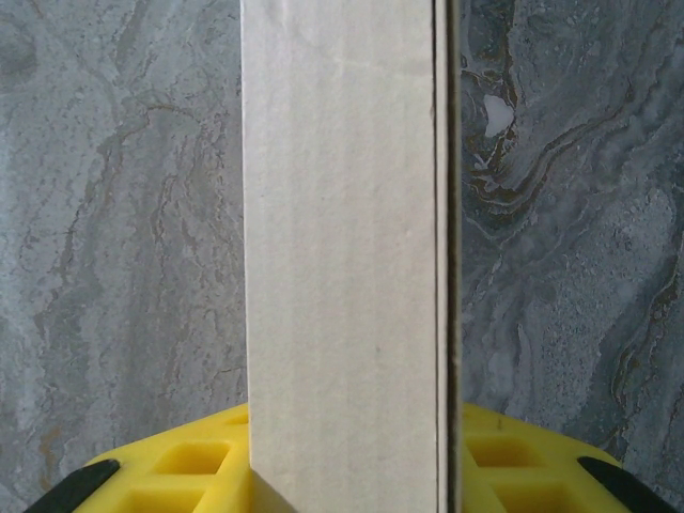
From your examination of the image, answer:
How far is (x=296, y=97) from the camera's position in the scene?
60 mm

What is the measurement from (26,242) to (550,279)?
243 millimetres

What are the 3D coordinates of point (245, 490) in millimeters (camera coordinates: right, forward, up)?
(-14, 61, -34)

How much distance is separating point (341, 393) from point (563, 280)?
0.676 ft

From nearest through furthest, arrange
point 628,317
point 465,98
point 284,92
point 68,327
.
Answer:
point 284,92
point 68,327
point 465,98
point 628,317

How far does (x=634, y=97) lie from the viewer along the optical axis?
9.40 inches

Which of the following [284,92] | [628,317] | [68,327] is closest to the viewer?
[284,92]

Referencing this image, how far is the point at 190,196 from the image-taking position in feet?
0.572

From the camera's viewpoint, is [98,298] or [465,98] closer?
[98,298]

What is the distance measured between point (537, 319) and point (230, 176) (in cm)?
17.2

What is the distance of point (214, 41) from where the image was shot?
6.93 inches

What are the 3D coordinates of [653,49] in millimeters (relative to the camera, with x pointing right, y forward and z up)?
(181, 242, 121)

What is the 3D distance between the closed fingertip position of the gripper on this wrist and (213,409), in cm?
10.6

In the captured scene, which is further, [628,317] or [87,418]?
[628,317]

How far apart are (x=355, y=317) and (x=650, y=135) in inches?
10.53

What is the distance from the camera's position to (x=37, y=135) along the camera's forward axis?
158 mm

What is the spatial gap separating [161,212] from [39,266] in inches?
1.95

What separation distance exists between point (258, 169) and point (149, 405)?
14.8cm

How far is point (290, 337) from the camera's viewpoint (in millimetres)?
61

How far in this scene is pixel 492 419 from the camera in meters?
0.076

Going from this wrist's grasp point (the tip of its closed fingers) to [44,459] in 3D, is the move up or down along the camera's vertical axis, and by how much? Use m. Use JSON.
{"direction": "down", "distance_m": 0.043}

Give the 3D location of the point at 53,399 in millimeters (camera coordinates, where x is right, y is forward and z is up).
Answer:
(-113, 161, -55)

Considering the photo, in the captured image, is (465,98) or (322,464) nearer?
(322,464)

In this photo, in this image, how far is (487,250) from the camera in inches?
8.41

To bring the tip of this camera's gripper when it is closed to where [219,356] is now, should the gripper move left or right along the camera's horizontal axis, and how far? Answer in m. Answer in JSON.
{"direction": "left", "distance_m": 0.054}

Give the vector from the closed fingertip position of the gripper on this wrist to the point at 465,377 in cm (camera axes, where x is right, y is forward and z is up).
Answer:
(6.1, 11.8, -2.6)

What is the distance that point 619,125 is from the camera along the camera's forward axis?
23.6 centimetres
